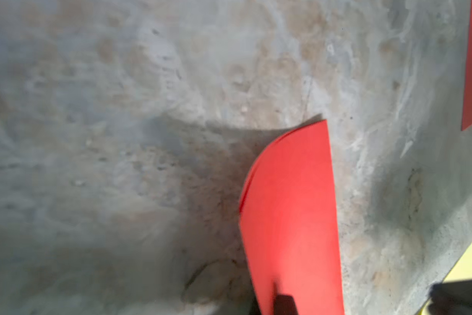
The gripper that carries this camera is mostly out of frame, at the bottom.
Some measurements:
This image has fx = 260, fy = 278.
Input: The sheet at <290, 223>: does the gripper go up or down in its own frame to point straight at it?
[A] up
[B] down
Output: A
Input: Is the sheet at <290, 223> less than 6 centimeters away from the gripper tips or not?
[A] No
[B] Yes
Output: B
